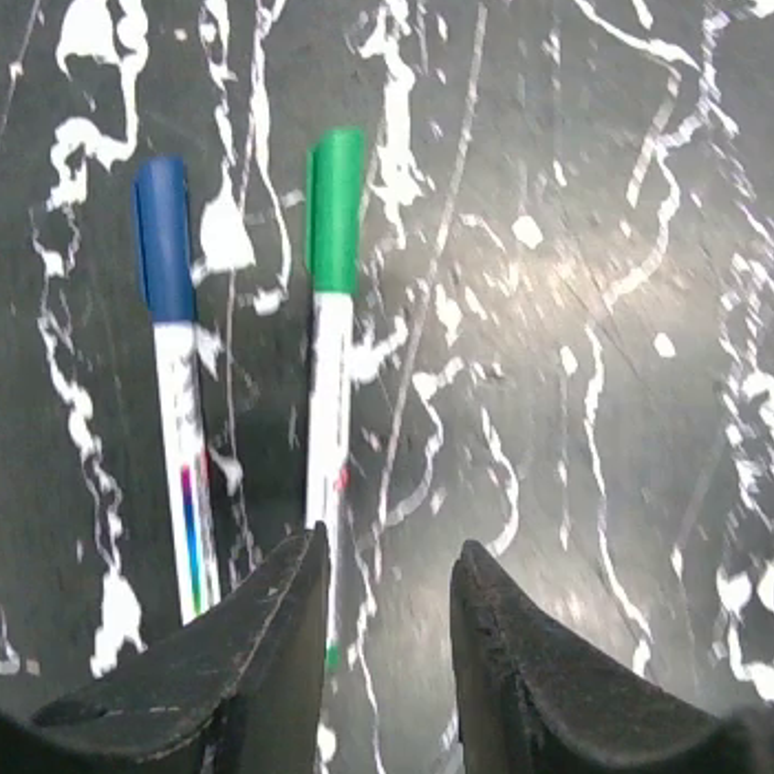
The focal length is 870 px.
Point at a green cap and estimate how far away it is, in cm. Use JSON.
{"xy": [336, 159], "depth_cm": 21.6}
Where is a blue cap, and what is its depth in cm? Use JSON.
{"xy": [159, 190], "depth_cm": 21.6}
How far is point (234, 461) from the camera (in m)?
0.23
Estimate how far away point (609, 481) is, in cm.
24.0
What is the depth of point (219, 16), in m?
0.22
